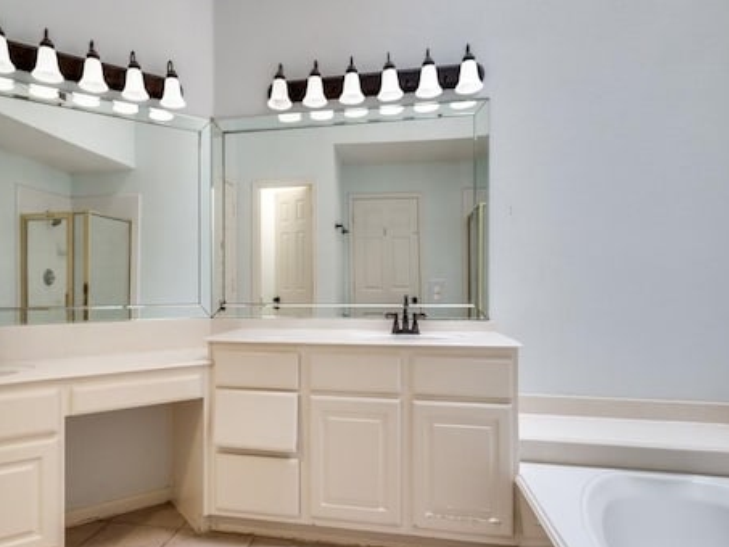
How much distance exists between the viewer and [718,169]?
222cm

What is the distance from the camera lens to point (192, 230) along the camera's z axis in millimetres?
2336

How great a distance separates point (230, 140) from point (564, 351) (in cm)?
202

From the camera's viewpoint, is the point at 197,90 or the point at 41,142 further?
the point at 197,90

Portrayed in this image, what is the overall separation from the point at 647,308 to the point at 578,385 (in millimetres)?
463

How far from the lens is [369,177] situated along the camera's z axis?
7.78 ft

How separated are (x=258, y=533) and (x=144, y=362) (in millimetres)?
925

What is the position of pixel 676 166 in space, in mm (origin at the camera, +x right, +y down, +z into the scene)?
(1369, -469, 2234)

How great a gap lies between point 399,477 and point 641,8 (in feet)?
7.70

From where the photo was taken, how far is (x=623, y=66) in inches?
89.2

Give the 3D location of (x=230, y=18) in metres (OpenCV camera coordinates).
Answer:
(-0.75, -1.40, 2.45)

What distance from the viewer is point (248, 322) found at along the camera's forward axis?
2365 millimetres

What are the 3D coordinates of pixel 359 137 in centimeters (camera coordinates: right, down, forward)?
(-4, -71, 239)

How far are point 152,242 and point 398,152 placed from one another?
4.45 feet

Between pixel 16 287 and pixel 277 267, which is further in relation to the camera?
pixel 277 267

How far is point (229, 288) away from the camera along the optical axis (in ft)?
7.90

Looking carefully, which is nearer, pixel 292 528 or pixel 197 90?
pixel 292 528

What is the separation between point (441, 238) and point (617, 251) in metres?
0.78

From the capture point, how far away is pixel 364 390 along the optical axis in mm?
1866

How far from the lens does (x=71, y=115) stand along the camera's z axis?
198cm

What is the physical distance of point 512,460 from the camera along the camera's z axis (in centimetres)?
181
